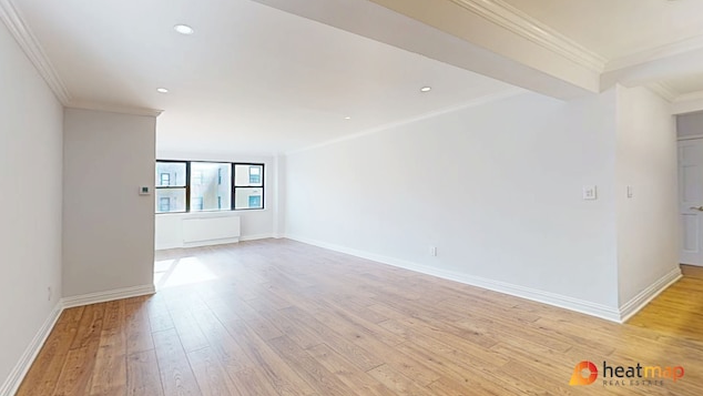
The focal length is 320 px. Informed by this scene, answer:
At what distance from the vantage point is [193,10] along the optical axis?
6.07 feet

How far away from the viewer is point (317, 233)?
709 cm

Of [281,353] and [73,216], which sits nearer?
[281,353]

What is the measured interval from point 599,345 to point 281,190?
7095 millimetres

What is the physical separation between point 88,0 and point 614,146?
158 inches

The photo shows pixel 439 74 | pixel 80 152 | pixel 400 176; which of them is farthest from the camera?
pixel 400 176

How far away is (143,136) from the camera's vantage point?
385cm

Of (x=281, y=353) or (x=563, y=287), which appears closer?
(x=281, y=353)

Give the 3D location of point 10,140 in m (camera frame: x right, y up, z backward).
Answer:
(-2.10, 0.35, -1.96)

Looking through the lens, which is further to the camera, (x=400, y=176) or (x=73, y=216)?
(x=400, y=176)

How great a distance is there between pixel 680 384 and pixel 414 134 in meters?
3.59

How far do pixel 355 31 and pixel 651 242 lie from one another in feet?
12.7

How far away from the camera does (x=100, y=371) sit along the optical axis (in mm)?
2130

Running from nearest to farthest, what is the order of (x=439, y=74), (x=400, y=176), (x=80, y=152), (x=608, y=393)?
(x=608, y=393), (x=439, y=74), (x=80, y=152), (x=400, y=176)

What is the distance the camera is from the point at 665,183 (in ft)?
12.4

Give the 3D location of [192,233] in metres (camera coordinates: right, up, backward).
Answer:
(-3.50, -0.78, -7.02)

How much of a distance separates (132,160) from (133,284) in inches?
57.8

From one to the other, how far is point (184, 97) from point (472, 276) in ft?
12.9

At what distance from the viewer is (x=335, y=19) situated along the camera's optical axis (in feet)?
5.14

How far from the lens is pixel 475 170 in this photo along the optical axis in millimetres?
3900

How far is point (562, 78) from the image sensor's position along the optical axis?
8.22 ft

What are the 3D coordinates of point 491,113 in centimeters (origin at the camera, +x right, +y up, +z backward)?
(163, 98, -371)

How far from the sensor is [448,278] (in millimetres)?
4192
